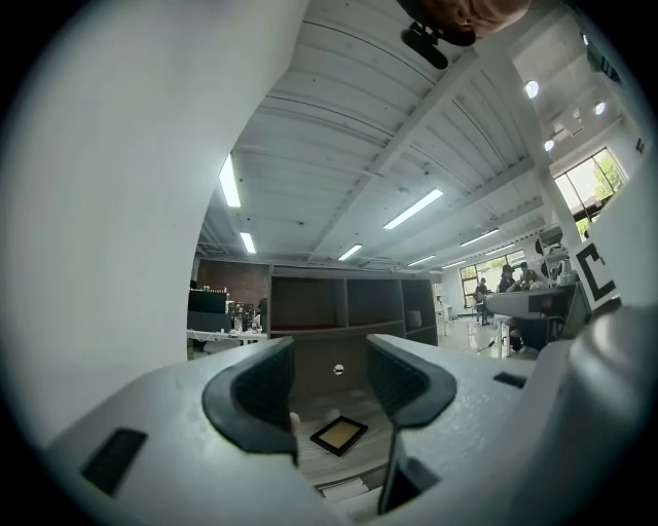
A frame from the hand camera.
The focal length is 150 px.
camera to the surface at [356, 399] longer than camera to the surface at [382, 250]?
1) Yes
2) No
2
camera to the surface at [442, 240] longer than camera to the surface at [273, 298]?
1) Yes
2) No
1
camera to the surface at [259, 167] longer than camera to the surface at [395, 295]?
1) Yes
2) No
1
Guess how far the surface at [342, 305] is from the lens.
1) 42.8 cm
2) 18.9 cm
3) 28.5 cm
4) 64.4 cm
4
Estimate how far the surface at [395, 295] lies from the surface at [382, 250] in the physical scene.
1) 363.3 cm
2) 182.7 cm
1
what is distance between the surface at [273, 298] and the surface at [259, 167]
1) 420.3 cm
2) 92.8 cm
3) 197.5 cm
3
